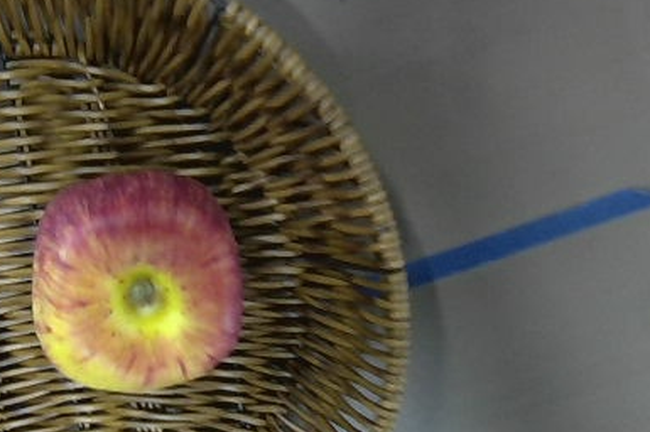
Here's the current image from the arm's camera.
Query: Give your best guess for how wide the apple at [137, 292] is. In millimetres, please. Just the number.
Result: 65
